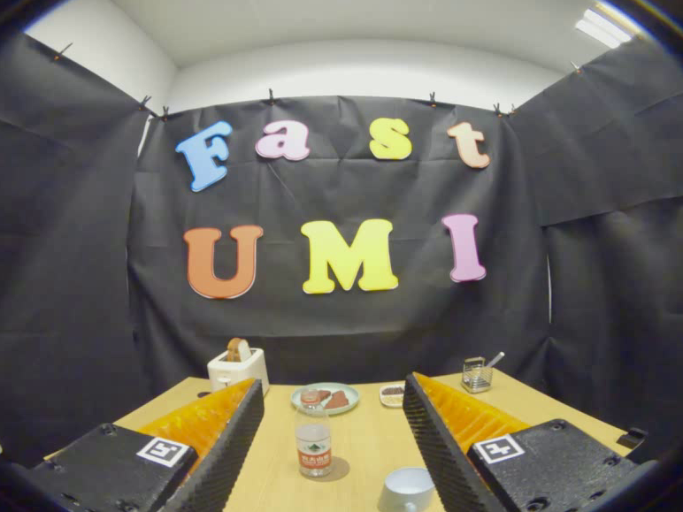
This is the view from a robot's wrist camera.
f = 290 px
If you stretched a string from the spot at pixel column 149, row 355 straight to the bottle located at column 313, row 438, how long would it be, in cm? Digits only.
93.5
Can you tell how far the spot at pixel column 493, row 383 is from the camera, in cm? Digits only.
73.2
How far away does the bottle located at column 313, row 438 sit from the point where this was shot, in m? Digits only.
0.360
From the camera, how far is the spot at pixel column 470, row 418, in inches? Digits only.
3.5
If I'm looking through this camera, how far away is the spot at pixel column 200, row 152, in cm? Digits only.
110.2
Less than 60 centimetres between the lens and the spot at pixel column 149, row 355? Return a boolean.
false
